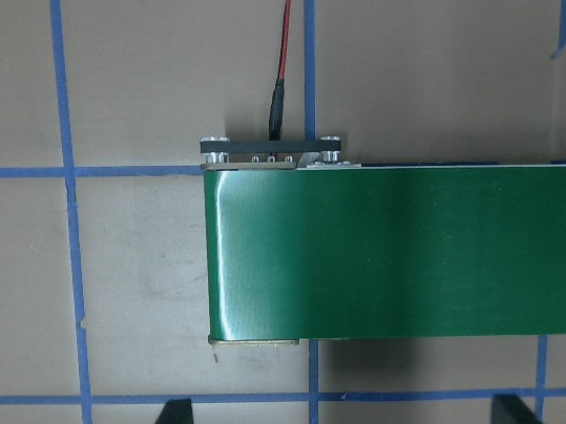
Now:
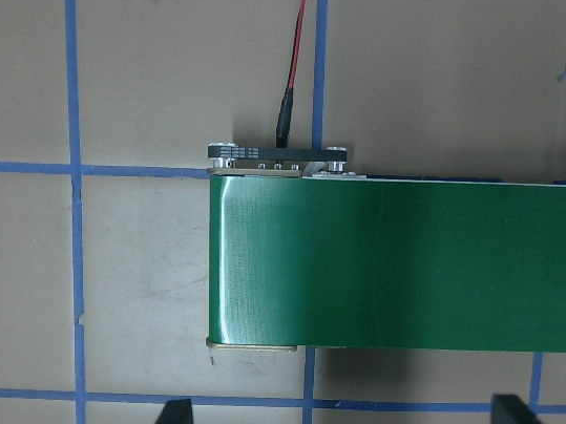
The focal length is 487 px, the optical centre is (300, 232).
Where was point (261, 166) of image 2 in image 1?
[255, 159]
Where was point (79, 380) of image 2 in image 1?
[83, 384]
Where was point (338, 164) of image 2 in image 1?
[333, 154]
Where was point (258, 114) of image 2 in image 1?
[250, 107]
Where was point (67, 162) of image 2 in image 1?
[60, 164]
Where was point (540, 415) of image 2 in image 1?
[547, 399]
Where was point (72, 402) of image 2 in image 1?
[78, 406]
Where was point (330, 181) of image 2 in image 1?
[324, 171]
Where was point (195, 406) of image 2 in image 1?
[200, 405]
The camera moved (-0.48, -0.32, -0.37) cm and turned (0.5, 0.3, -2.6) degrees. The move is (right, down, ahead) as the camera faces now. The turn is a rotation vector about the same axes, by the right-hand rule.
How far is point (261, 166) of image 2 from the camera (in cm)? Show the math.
Same point in image 1: (255, 159)
Lens distortion: small
Corrected for the turn = (255, 159) rotated by (-0.5, -0.3, 2.6) degrees = (256, 161)
Parallax in x = 256 − 261 = -5 px, too small to triangulate
Depth ≈ 42.4 cm
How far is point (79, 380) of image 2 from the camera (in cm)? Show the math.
Same point in image 1: (83, 384)
Lens distortion: small
Corrected for the turn = (83, 384) rotated by (-0.5, -0.3, 2.6) degrees = (73, 379)
Parallax in x = 73 − 79 = -6 px, too small to triangulate
Depth ≈ 51.4 cm
